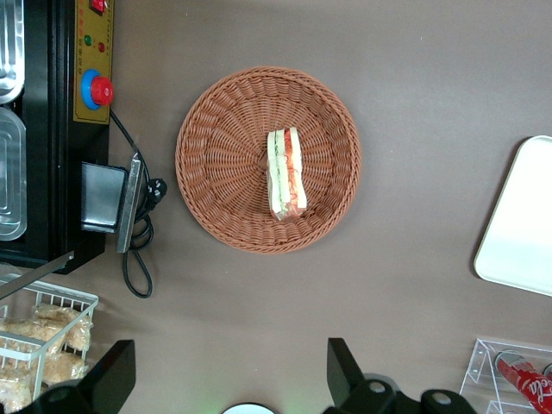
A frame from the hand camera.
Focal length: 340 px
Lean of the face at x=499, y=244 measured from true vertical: 89 degrees
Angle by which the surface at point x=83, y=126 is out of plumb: 2 degrees
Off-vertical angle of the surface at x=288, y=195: 52 degrees
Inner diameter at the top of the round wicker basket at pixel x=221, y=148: 271 mm
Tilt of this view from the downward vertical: 11 degrees
